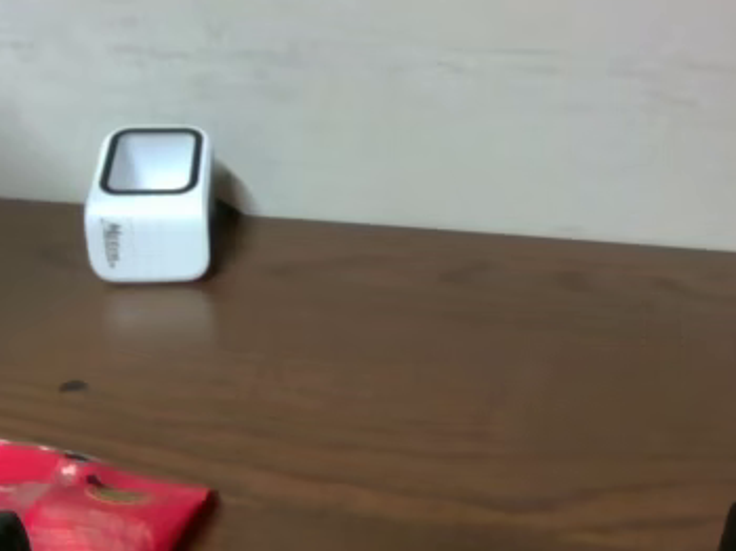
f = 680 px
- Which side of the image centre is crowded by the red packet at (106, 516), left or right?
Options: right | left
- left
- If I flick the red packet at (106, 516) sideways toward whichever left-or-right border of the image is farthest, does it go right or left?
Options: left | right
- right
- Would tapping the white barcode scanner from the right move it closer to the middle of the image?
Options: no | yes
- no
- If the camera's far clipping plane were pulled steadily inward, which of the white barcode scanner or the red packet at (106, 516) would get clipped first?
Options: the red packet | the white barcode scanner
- the white barcode scanner
